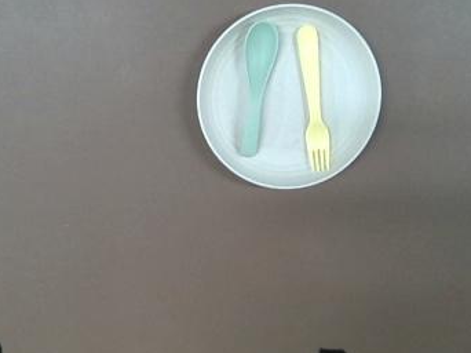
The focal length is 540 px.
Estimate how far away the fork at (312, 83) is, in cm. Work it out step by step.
Physical size ≈ 16.2 cm
Edges: (307, 25), (321, 172)
Apparent size = √((321 − 307)² + (172 − 25)²) = 148 px
Depth = focal length × physical size ÷ apparent size = 540 × 16.2 ÷ 148 = 59.1 cm
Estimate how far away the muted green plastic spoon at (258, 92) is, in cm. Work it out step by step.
Physical size ≈ 14.3 cm
Edges: (256, 154), (262, 22)
Apparent size = √((262 − 256)² + (154 − 22)²) = 132 px
Depth = focal length × physical size ÷ apparent size = 540 × 14.3 ÷ 132 = 58.5 cm
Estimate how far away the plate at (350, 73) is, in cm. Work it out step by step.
Physical size ≈ 20.0 cm
Edges: (289, 4), (289, 188)
Apparent size = 188 − 4 = 184 px
Depth = focal length × physical size ÷ apparent size = 540 × 20.0 ÷ 184 = 58.7 cm
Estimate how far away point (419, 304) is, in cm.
64.9
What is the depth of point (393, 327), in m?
0.66
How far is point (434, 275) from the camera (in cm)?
64.1
